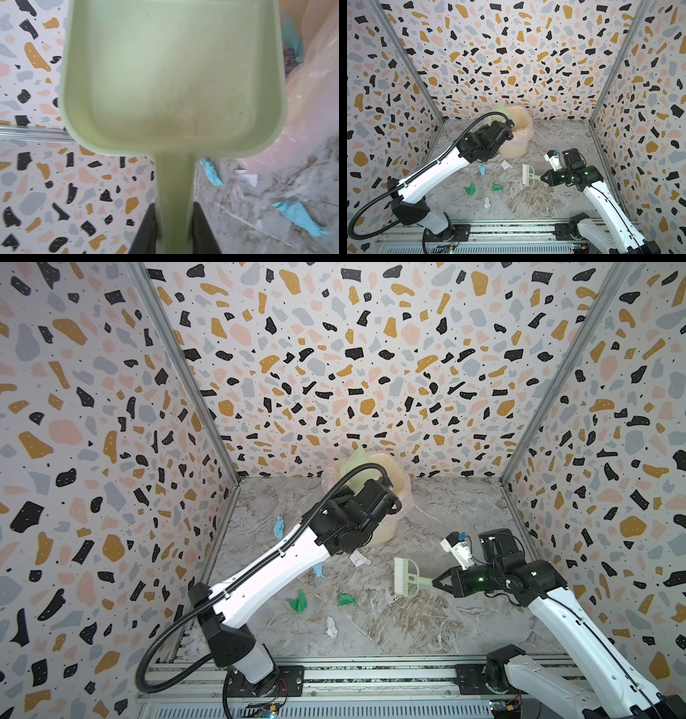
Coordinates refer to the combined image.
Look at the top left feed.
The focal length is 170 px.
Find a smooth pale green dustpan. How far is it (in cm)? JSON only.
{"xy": [169, 63], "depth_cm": 11.2}
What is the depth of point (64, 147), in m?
0.610
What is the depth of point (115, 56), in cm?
11.1
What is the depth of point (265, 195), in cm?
38.6
